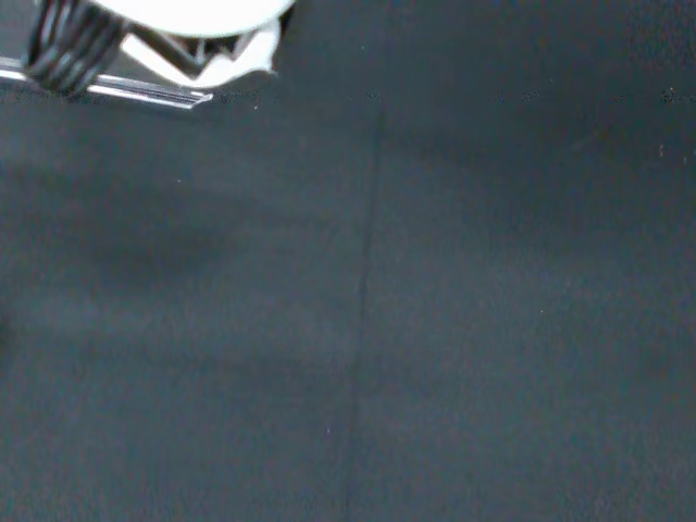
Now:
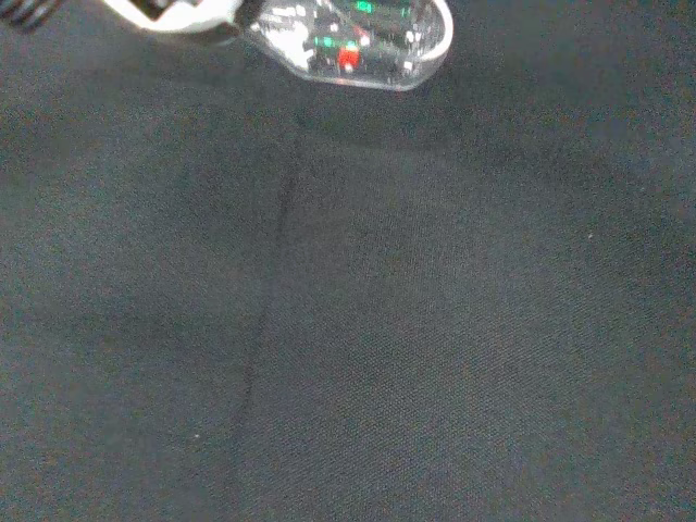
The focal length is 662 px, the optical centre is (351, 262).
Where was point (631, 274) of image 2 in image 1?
[568, 333]
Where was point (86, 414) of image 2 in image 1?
[257, 417]
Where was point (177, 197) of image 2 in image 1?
[295, 281]
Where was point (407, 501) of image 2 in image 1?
[452, 466]
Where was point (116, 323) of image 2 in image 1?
[268, 361]
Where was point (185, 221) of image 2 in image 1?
[302, 296]
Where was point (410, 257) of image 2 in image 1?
[441, 320]
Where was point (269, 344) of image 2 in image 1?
[362, 374]
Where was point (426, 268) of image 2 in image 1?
[451, 327]
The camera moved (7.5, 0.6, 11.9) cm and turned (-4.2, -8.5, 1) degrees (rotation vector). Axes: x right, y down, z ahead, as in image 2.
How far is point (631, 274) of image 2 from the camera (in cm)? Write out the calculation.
In image 1: (568, 333)
Lens distortion: small
With the camera's turn undone = (568, 333) rotated by (4.2, 8.5, -1) degrees = (683, 282)
Shift in x = 683 - 631 = 52 px
Pixels from centre = 683 - 351 = 332 px
Depth = (focal length * move right - pixels from centre * move ahead) / shift = (662 * 7.5 - 332 * 11.9) / 52 = (4965 - 3950.8) / 52 = 1014.2 / 52 = 19.5 cm
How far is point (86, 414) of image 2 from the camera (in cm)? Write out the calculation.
In image 1: (257, 417)
Lens distortion: small
With the camera's turn undone = (257, 417) rotated by (4.2, 8.5, -1) degrees = (359, 366)
Shift in x = 359 - 86 = 273 px
Pixels from centre = 359 - 351 = 8 px
Depth = (focal length * move right - pixels from centre * move ahead) / shift = (662 * 7.5 - 8 * 11.9) / 273 = (4965 - 95.2) / 273 = 4869.8 / 273 = 17.8 cm
